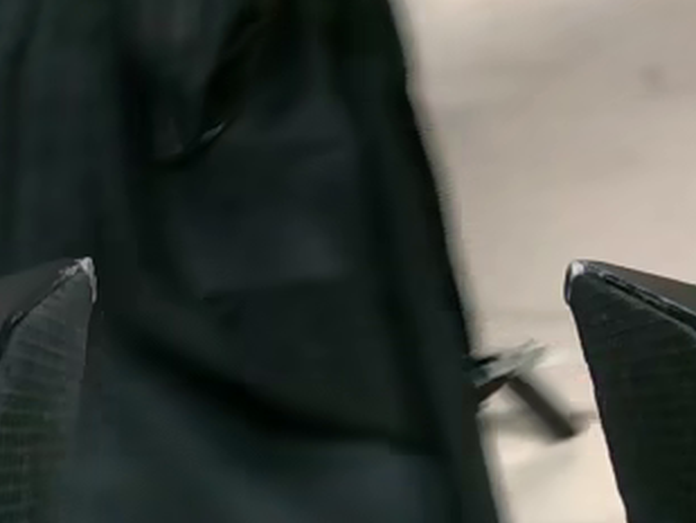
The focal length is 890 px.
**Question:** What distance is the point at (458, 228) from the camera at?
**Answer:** Around 215 mm.

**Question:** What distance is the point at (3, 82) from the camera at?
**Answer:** Around 229 mm.

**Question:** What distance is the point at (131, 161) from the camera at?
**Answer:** Around 210 mm.

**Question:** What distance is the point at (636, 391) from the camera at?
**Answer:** Around 91 mm.

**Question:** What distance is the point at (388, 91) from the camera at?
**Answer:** Around 228 mm.

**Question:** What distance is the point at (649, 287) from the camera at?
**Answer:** Around 89 mm.

